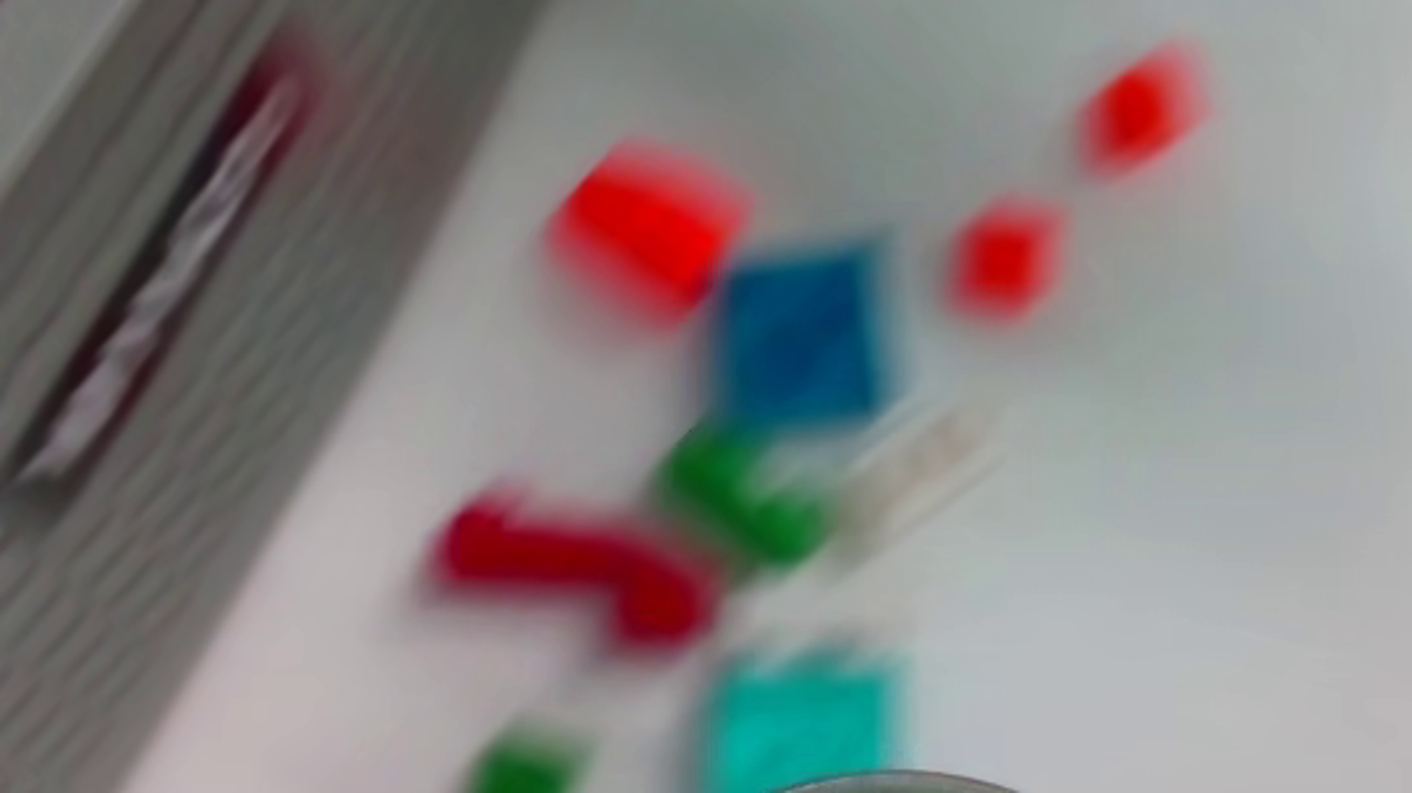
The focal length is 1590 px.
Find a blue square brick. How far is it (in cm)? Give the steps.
Position in the image: (800, 367)
Edges: (791, 259), (802, 426)
Apparent size = √((802 − 791)² + (426 − 259)²) = 167 px
Actual size ≈ 3.2 cm
Depth = focal length × actual size ÷ apparent size = 1590 × 3.2 ÷ 167 = 30.5 cm
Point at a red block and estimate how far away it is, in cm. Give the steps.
Position in the image: (1009, 244)
Edges: (954, 253), (1059, 261)
Apparent size = √((1059 − 954)² + (261 − 253)²) = 105 px
Actual size ≈ 2.1 cm
Depth = focal length × actual size ÷ apparent size = 1590 × 2.1 ÷ 105 = 31.8 cm
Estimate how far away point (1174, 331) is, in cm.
31.8
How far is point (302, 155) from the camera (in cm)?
21.4
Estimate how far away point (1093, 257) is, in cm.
32.3
